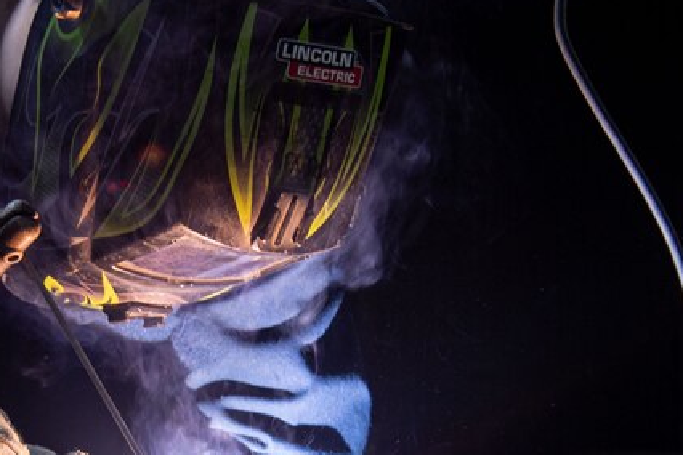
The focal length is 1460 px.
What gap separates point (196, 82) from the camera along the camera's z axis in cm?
143

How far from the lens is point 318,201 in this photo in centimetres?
151

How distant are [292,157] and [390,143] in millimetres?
697

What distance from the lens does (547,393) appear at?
222 cm

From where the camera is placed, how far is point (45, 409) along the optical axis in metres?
2.01

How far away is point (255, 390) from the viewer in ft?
6.29

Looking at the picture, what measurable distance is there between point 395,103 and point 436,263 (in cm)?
24

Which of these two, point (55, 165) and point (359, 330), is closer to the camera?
point (55, 165)

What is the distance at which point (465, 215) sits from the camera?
2155 millimetres

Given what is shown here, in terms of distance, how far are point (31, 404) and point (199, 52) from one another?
767mm

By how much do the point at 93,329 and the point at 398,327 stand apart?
0.45 m

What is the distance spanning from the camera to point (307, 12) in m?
1.44

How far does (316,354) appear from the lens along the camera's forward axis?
6.48 feet

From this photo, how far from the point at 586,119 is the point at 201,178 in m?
0.94

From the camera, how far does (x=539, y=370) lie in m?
2.21

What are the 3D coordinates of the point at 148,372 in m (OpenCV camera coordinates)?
(-0.27, 0.21, 2.06)

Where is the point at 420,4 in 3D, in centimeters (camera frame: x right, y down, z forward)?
(12, -33, 219)

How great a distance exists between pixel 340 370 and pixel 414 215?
0.29 meters

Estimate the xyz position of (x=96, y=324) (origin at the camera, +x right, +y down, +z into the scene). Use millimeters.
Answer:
(-340, 135, 2012)

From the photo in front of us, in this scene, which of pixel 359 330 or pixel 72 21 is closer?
pixel 72 21
